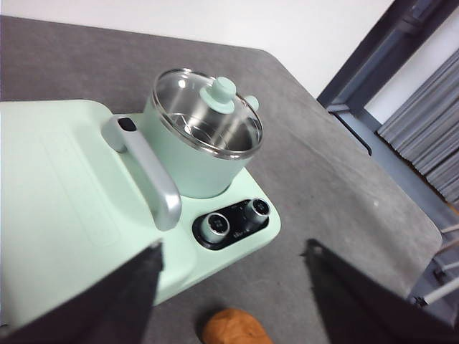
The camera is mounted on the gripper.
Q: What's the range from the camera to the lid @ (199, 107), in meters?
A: From the viewpoint of this photo, the lid @ (199, 107) is 0.418 m away.
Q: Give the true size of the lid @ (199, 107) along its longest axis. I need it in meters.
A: The estimated length of the lid @ (199, 107) is 0.155 m.
